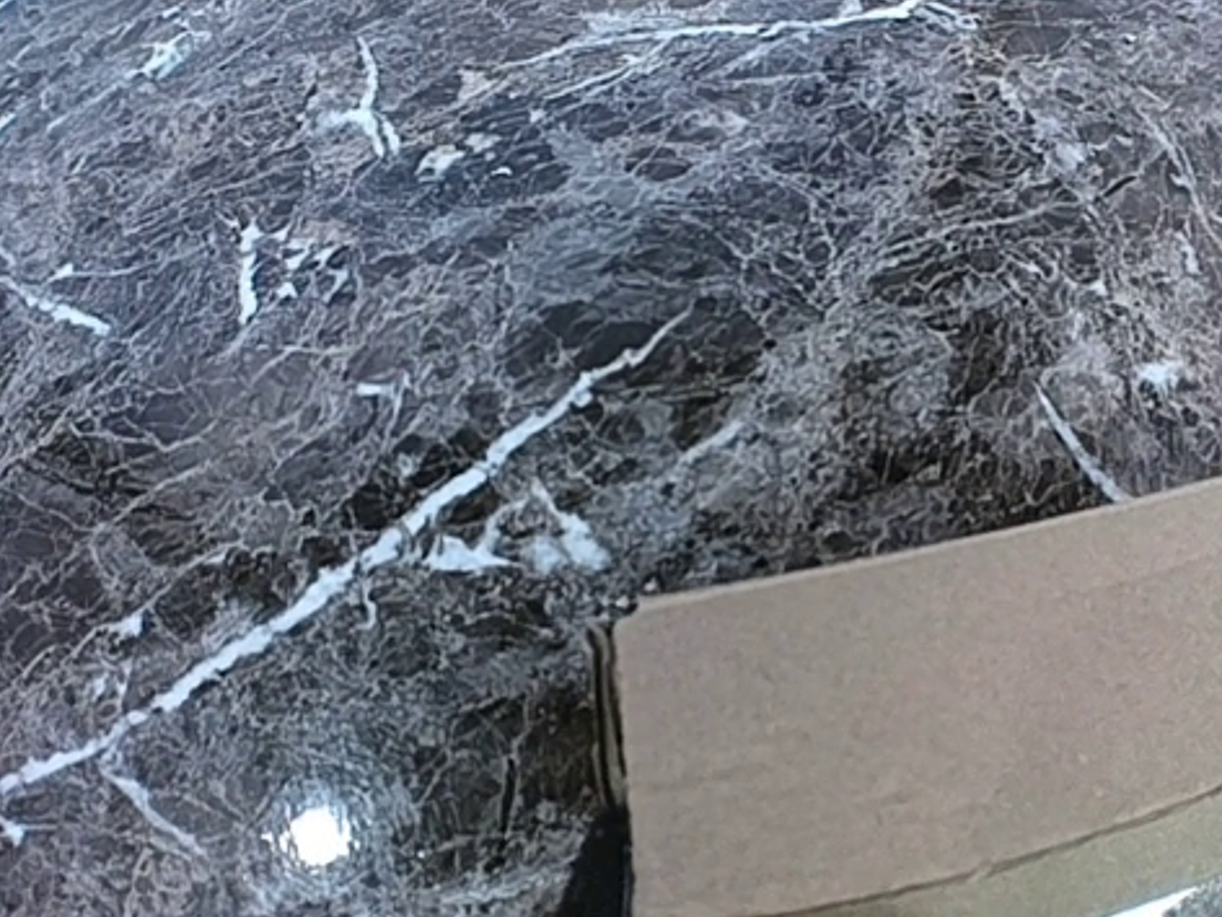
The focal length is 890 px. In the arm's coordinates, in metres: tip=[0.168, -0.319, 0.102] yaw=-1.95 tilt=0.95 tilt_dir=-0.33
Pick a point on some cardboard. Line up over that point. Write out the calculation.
Cardboard: pixel (951, 752)
Where the gripper would land: (675, 838)
Gap right in the image ≈ 0.031 m
Gap up in the image ≈ 0.007 m
Image right, in the arm's axes = (cos(yaw), sin(yaw)) = (cos(-1.95), sin(-1.95)) = (-0.370, -0.929)
Image up, in the arm's axes = (-sin(yaw), cos(yaw)) = (0.929, -0.370)
Move = gap right · image right + gap up · image up = 0.031 · (-0.370, -0.929) + 0.007 · (0.929, -0.370) = (-0.005, -0.031) m
New position = tip + move = (0.168, -0.319) + (-0.005, -0.031) = (0.163, -0.350) m
Distance to move = √((-0.005)² + (-0.031)²) = 0.031 m
Already lined up (within 0.02 m)? 0.031 ≥ 0.02, so no
